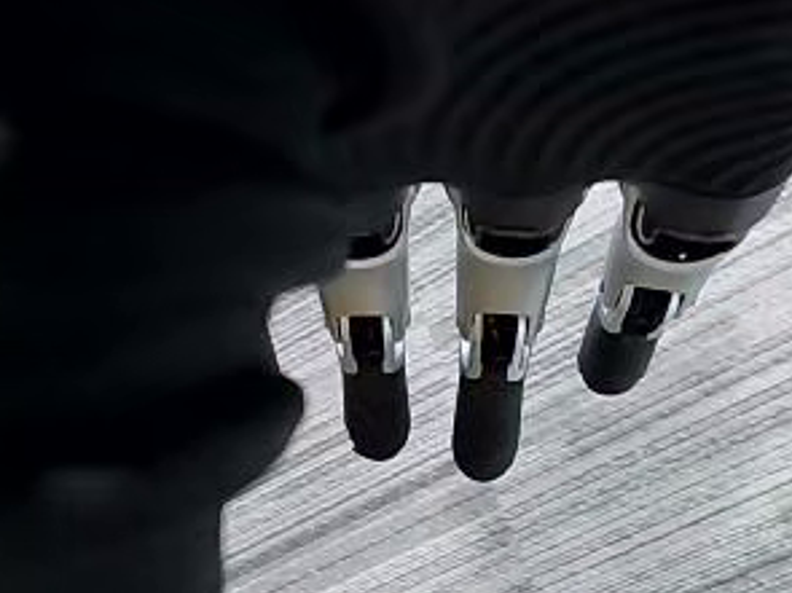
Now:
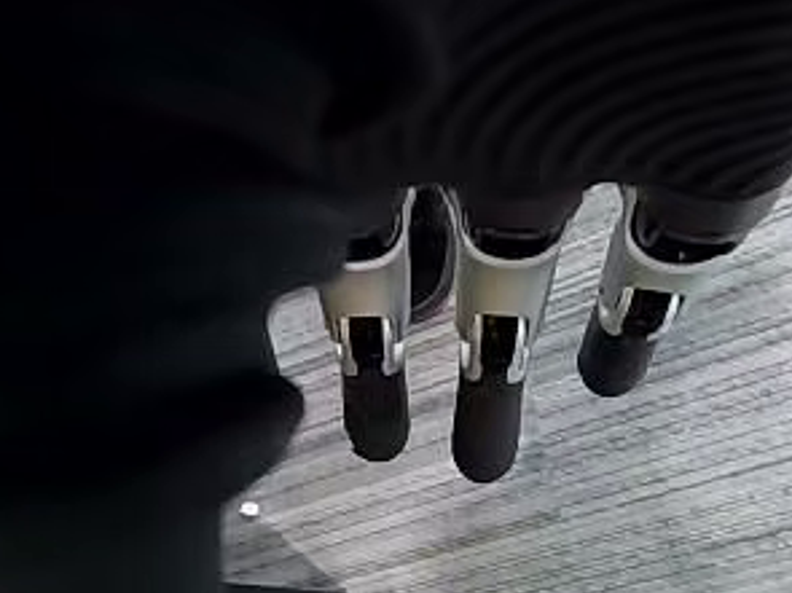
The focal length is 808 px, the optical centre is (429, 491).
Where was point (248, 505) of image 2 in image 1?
out of view
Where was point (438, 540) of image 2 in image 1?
out of view
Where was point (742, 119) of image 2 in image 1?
on the gripper
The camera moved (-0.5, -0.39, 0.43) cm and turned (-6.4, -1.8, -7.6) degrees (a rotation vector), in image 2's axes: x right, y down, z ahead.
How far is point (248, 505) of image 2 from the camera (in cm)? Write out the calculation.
In image 1: out of view, so can't triangulate
Depth ≈ 67.1 cm
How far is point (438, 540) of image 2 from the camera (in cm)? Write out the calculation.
In image 1: out of view, so can't triangulate
Depth ≈ 60.5 cm
